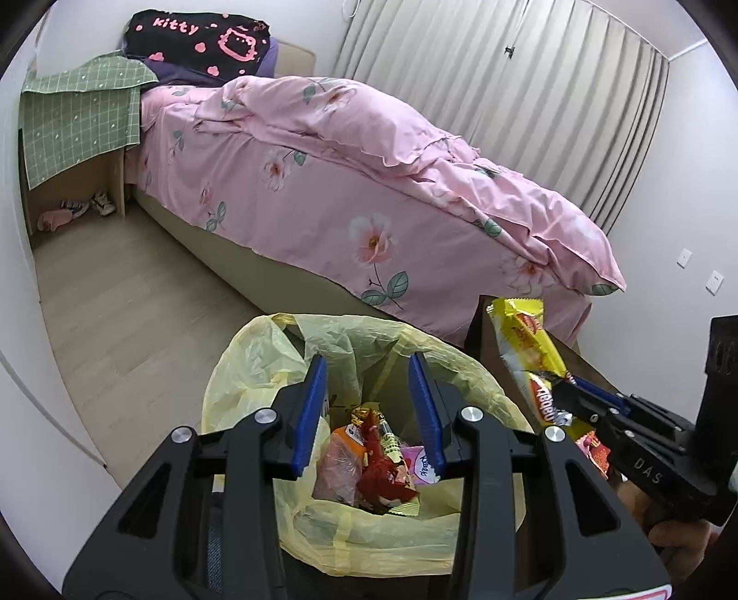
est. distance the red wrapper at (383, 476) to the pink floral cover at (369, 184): 0.500 m
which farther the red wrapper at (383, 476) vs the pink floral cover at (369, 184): the pink floral cover
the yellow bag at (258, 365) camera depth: 0.166 m
